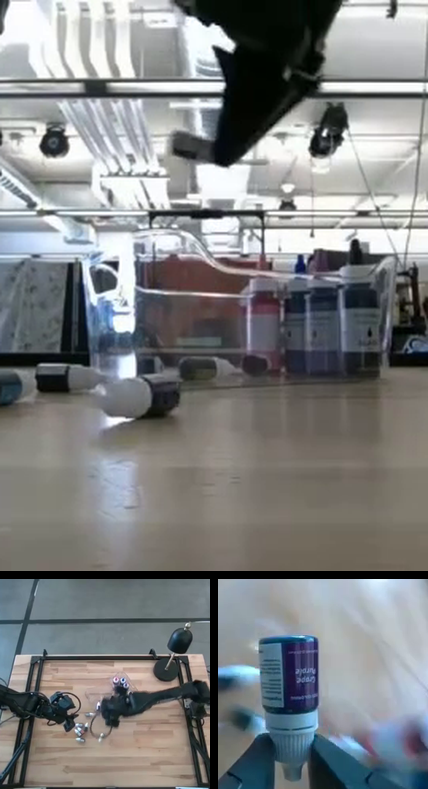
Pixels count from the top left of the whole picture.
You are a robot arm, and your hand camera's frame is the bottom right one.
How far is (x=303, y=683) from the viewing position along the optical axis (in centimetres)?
9.3

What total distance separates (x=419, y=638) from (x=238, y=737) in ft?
0.830

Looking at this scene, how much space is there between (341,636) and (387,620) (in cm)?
7.2

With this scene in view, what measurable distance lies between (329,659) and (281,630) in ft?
0.195

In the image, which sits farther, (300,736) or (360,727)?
(360,727)

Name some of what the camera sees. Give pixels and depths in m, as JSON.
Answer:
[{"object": "small food coloring bottle", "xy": [289, 674], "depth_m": 0.091}]

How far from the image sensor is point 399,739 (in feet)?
0.872

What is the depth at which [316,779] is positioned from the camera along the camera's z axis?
8.9 centimetres

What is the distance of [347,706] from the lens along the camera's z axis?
1.042 feet

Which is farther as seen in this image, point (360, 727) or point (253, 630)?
point (360, 727)

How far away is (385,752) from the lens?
0.280 m

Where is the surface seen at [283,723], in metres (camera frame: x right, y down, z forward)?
(-0.013, 0.013, 0.093)

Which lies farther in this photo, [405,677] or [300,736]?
[405,677]

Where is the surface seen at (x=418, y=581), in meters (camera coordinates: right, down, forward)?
(0.117, -0.129, 0.411)

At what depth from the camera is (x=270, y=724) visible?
9.5 cm

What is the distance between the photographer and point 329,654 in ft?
1.051

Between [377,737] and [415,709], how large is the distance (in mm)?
91

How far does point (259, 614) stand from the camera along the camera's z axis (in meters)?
0.290
